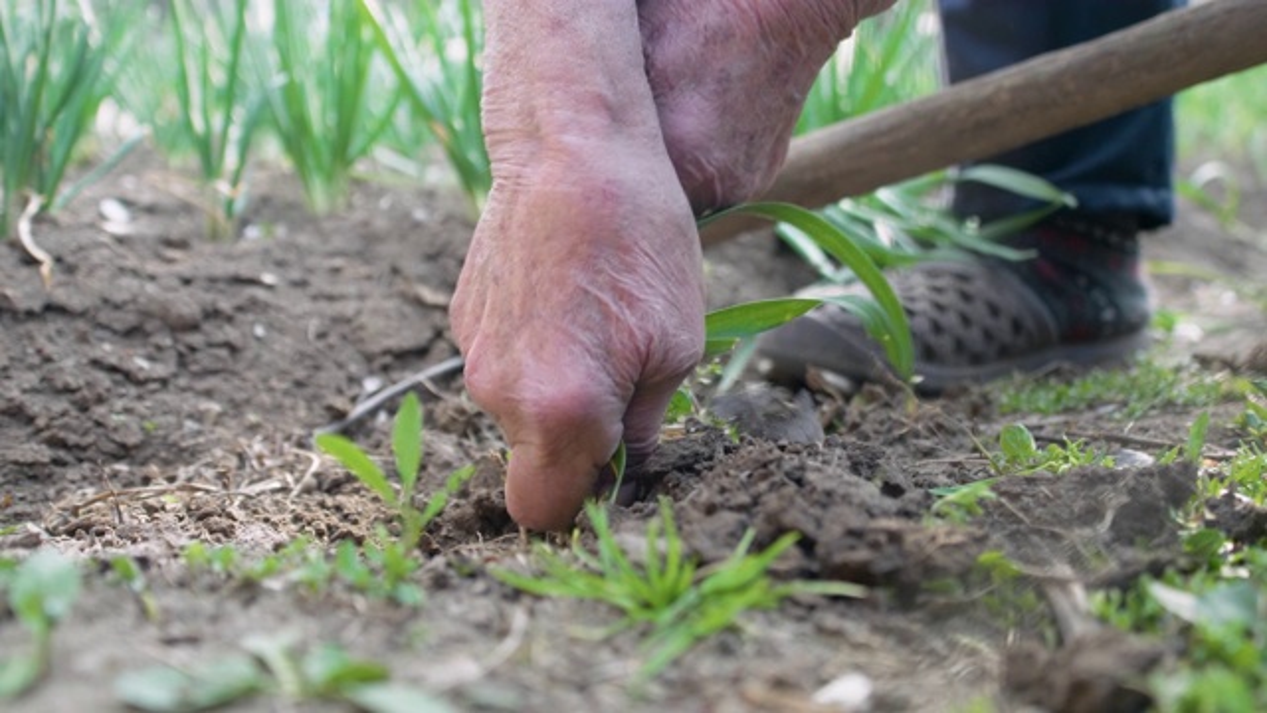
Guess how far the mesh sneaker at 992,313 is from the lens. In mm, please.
1300

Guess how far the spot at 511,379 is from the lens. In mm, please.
869

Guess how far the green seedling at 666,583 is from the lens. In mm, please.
768

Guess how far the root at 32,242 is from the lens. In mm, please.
1230

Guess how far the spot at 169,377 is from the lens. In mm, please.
1192

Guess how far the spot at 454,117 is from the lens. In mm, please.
1374

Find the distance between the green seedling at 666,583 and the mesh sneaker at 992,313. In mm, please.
586

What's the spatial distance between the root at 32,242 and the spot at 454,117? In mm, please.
298

